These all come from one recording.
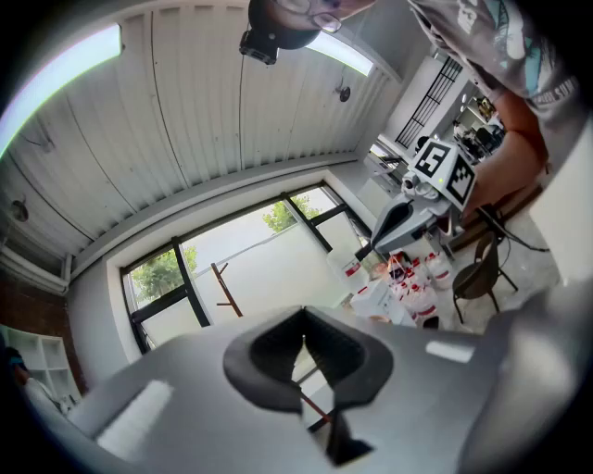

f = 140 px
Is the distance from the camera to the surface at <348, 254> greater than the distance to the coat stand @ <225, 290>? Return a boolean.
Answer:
true
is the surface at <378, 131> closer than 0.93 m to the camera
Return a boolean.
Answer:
false
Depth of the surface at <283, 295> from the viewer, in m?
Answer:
1.59
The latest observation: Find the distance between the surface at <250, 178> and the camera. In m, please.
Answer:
1.73
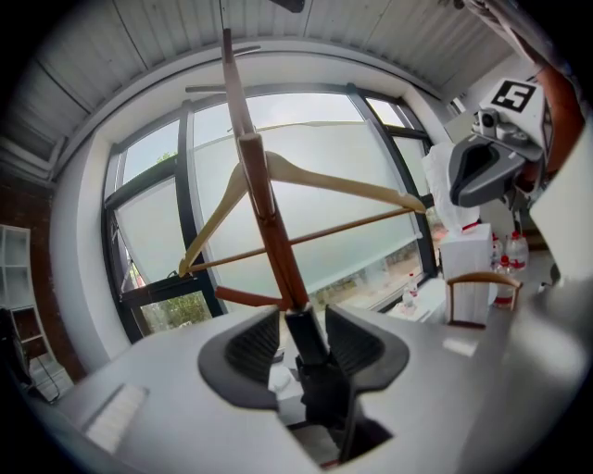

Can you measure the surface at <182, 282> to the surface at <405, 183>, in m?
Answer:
1.86
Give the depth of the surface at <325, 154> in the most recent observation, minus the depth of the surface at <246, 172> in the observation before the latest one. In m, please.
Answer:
-0.76
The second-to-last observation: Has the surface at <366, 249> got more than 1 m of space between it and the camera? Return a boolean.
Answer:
true
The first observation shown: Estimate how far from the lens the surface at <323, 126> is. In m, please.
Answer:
1.91
